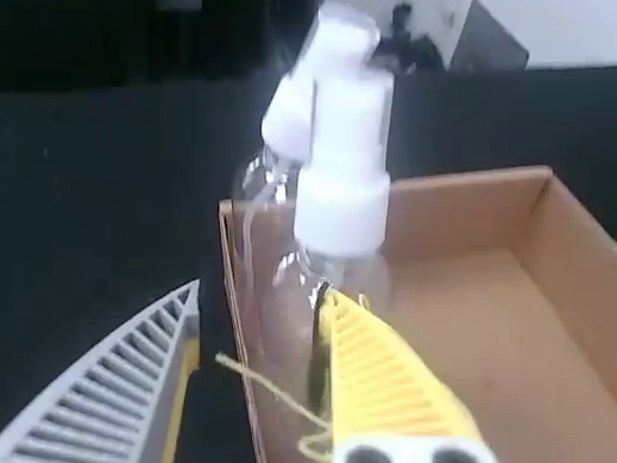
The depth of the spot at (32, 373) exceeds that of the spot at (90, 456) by 14.9 cm.
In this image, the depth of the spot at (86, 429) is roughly 8.4 cm.
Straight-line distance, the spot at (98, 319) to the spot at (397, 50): 142.6 cm.
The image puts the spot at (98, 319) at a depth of 24.9 cm.
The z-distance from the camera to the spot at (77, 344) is 23.9 cm.
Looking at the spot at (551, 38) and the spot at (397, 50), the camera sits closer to the spot at (551, 38).
